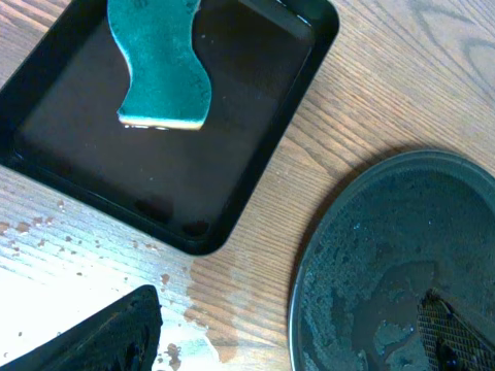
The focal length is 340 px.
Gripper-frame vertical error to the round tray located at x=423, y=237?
down 6.2 inches
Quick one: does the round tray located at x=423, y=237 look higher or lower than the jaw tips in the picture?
higher
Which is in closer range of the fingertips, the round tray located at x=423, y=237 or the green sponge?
green sponge
